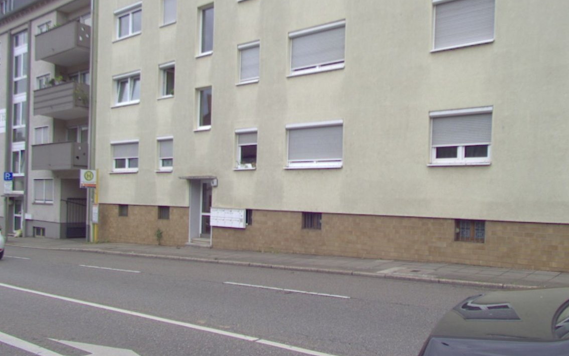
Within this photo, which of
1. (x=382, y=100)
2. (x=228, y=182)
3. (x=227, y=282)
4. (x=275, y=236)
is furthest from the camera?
(x=228, y=182)

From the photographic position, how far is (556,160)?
11.2 metres

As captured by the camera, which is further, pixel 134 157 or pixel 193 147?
pixel 134 157

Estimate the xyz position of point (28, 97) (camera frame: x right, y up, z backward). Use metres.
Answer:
(-14.36, 4.38, -28.55)

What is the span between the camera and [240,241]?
17376mm

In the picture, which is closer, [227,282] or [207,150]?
[227,282]

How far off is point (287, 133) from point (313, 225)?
306 cm

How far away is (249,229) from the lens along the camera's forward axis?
56.4 ft

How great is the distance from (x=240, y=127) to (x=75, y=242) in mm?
12486

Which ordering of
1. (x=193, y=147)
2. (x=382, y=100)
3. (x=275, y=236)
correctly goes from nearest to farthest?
(x=382, y=100) → (x=275, y=236) → (x=193, y=147)

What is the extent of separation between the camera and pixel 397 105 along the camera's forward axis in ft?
45.2

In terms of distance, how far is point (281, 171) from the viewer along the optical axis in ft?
53.4

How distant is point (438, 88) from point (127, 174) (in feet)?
46.3

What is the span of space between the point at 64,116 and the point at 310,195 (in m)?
16.0

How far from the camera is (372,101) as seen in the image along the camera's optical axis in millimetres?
14283

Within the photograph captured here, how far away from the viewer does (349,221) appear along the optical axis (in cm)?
1464

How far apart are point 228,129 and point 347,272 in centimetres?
797

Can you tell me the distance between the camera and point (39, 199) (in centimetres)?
2748

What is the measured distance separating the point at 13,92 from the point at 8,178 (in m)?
7.01

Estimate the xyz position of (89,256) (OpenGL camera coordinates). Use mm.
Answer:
(-7140, -2780, -18320)

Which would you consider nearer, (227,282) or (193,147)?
(227,282)

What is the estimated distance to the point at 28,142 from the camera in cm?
2835

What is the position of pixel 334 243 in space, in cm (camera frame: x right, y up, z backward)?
(151, -191, -1494)
